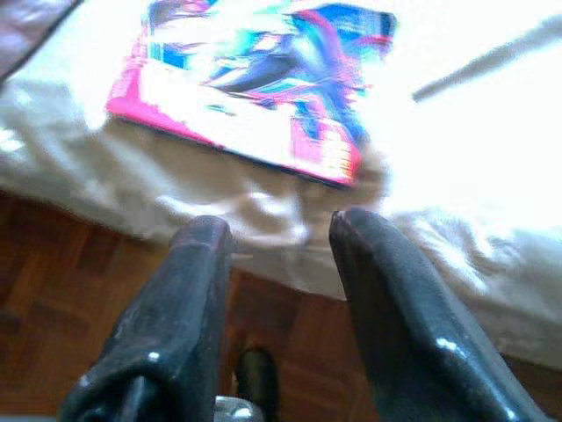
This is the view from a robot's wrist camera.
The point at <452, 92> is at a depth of 281 mm.
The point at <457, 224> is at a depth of 273 mm.
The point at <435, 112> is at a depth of 280 mm.
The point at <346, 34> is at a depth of 284 mm.
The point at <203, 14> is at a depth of 293 mm.
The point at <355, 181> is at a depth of 273 mm.
